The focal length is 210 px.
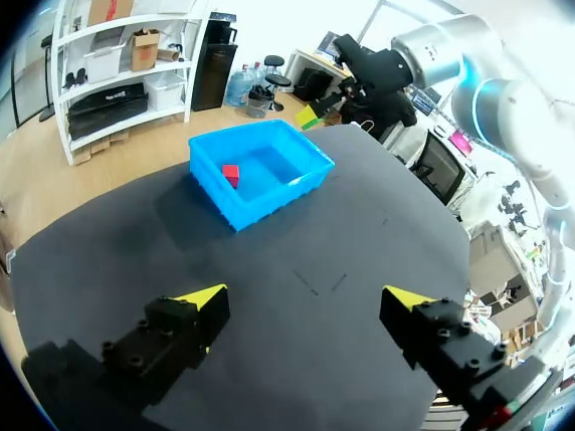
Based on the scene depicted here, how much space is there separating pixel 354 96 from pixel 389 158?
1.856ft

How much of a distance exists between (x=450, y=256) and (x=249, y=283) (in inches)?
22.60

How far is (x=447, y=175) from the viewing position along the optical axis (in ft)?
3.747

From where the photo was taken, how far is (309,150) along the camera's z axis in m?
0.419

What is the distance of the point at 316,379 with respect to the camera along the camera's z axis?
215 millimetres

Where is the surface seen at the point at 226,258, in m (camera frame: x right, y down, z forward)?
(-0.086, 0.061, 0.287)

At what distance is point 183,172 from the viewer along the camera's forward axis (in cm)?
35.5

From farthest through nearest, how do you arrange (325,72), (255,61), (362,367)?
(325,72) → (255,61) → (362,367)

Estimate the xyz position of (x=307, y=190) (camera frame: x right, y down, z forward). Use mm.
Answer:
(38, -50, 415)

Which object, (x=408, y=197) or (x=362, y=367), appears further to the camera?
(x=408, y=197)

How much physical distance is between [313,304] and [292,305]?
3.3 centimetres

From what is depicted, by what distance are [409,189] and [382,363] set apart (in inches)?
22.10

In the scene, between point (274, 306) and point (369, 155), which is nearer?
point (274, 306)

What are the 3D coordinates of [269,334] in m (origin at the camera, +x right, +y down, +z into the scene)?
(-0.025, 0.151, 0.239)

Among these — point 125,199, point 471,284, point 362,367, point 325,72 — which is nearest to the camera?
point 362,367

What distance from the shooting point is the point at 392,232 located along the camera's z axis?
1.470 feet

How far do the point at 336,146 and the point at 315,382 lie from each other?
23.37 inches

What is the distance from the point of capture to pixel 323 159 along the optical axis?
0.405 meters

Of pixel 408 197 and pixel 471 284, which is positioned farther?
pixel 471 284

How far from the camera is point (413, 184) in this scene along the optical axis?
661 mm

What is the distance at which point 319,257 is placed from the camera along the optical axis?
34.0cm

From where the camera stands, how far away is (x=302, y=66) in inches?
92.97

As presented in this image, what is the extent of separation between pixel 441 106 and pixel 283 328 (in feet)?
10.476
